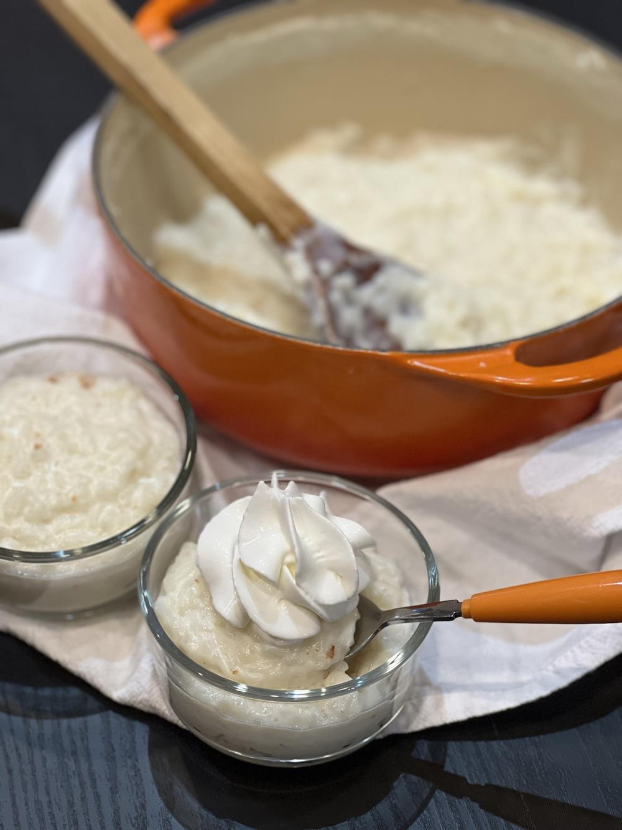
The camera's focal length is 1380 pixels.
Operator: Distance, the whipped cream swirl at (x=283, y=562) to the glass bowl at (x=288, y=710)?
(A) 0.091 meters
(B) 0.049 meters
(C) 0.027 meters
Robot: B
Operator: Estimate depth: the whipped cream swirl at (x=283, y=562).
(A) 0.466 meters
(B) 0.811 meters
(C) 0.268 meters
(D) 0.154 meters
Robot: A
Operator: Does the glass bowl at (x=288, y=710) sit beyond the 1 meter mark from the camera?
(A) Yes
(B) No
Robot: B
Operator: distance camera the rice pudding in glass bowl at (x=283, y=615)
(A) 0.681 meters
(B) 0.465 meters
Robot: B
Operator: What distance separates the bowl rim at (x=263, y=690) from the camera?
(A) 0.454 meters
(B) 0.642 meters
(C) 0.909 meters
Robot: A
Operator: In this picture, how far from the camera is point (x=517, y=524)?
(A) 0.180 meters
(B) 0.541 meters
(C) 0.312 meters
(D) 0.939 meters
Robot: B
Operator: How far away does point (x=448, y=317) sit from the point where this was shot?
(A) 0.980 meters
(B) 0.611 meters
(C) 1.572 meters
(D) 0.381 meters
Robot: B
